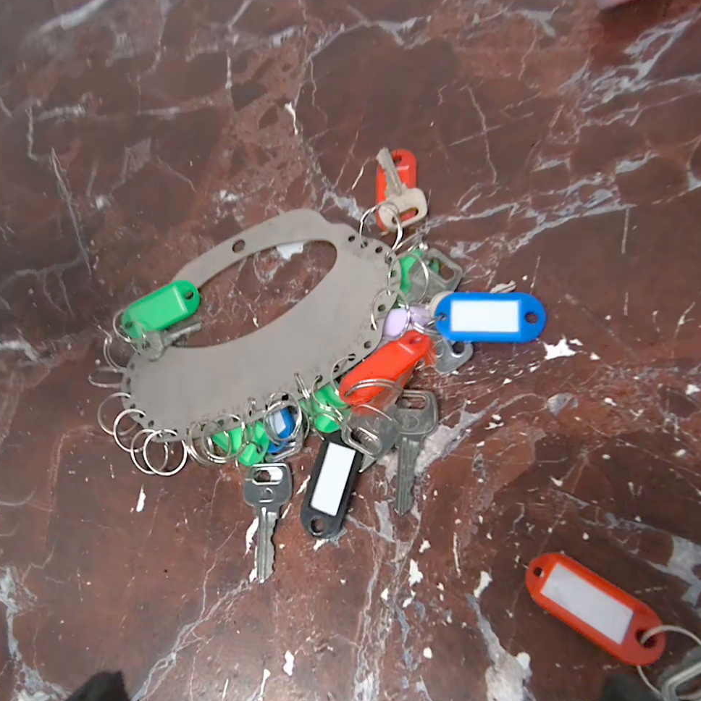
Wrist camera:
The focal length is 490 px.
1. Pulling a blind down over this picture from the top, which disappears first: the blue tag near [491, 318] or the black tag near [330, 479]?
the blue tag
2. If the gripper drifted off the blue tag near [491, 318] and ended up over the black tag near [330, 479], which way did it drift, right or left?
left
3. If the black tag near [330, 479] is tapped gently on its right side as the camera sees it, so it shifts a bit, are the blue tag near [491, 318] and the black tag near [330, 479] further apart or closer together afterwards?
further apart
